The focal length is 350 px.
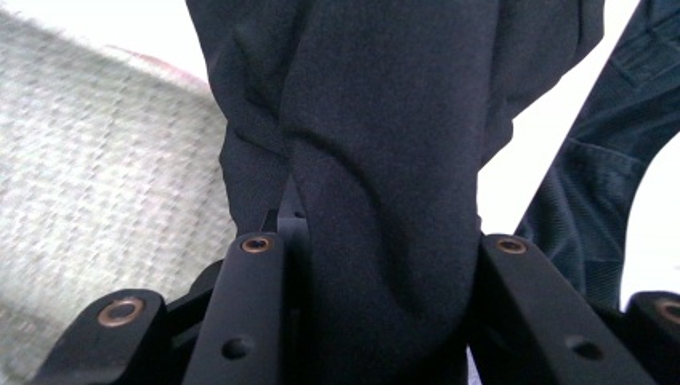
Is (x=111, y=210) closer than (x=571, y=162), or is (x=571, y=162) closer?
(x=111, y=210)

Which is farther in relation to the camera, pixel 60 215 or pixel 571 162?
pixel 571 162

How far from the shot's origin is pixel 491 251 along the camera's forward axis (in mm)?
75

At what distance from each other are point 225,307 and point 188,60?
0.30 metres

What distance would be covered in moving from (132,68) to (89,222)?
0.14 m

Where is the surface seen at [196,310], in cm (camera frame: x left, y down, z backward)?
(3.0, 2.4, -7.1)

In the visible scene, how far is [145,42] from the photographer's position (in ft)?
0.98

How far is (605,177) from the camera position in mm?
342

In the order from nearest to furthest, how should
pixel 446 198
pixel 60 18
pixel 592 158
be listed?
pixel 446 198 < pixel 60 18 < pixel 592 158

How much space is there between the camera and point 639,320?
6.2 centimetres

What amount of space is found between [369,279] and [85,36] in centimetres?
35.6

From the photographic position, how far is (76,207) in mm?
314

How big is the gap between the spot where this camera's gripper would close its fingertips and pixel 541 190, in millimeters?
281

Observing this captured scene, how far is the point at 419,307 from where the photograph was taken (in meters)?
0.07

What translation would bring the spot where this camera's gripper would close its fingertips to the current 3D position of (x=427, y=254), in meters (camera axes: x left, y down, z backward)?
(-0.008, 0.010, 0.042)

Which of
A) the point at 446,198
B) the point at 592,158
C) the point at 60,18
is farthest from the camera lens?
the point at 592,158

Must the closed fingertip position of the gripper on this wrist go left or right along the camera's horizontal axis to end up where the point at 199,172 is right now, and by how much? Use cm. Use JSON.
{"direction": "left", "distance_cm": 13.6}

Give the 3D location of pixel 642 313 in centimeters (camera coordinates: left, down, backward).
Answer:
(-5.4, 2.1, -6.1)

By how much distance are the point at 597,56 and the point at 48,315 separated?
21.52 inches

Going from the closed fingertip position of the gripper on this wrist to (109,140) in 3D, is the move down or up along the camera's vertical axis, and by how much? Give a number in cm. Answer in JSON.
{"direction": "up", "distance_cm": 4.9}

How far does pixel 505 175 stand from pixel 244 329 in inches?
12.04

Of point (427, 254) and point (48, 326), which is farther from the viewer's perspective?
point (48, 326)

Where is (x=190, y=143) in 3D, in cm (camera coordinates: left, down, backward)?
(13.3, -4.4, -30.8)

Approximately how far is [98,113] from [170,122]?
0.211 ft

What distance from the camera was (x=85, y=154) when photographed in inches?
12.16

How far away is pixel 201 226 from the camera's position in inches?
12.49

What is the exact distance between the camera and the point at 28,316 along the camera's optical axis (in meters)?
0.32
